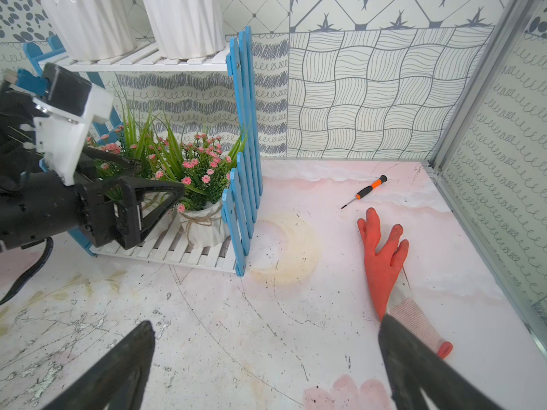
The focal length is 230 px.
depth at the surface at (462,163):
21.9 in.
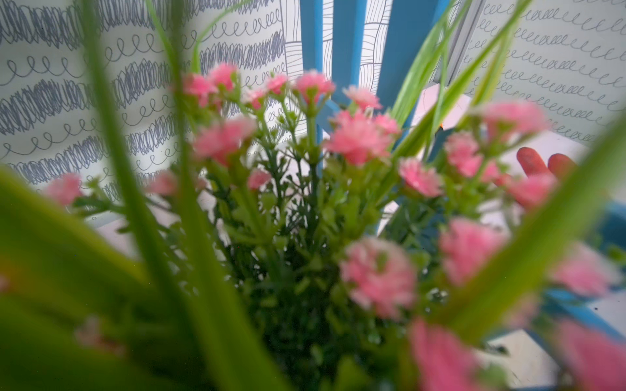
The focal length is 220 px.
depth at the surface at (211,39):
9.7 in.
